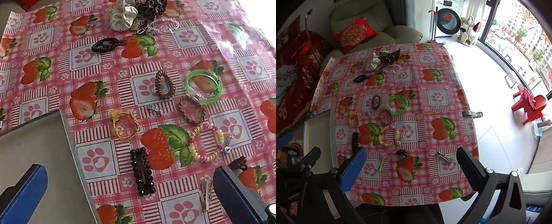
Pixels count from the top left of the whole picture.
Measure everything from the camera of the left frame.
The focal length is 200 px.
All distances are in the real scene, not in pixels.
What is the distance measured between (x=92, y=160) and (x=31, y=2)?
893 mm

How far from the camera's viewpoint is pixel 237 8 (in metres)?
0.506

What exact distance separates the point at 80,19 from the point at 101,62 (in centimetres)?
18.9

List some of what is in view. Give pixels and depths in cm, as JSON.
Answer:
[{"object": "black beaded clip", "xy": [142, 171], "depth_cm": 31.6}, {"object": "white tray", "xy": [24, 146], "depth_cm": 34.6}]

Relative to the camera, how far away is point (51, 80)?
1.371ft

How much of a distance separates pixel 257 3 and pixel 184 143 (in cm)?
185.6

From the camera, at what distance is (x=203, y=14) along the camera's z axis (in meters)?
0.494

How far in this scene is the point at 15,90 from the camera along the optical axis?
0.416 m

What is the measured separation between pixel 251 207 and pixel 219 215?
10.35 inches

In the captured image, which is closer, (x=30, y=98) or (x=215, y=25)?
(x=30, y=98)

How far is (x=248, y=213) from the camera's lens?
0.071m

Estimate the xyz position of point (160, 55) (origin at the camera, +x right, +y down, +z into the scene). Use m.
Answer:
(0.052, -0.125, 0.429)

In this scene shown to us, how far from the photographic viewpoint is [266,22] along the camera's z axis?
129.1cm

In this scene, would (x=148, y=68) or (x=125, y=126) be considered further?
(x=148, y=68)

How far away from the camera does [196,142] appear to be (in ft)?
1.116

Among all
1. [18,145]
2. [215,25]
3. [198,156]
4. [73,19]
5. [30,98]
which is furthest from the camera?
[73,19]

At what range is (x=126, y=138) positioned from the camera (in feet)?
1.149

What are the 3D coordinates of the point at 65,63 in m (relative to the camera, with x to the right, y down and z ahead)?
(-0.171, -0.115, 0.437)
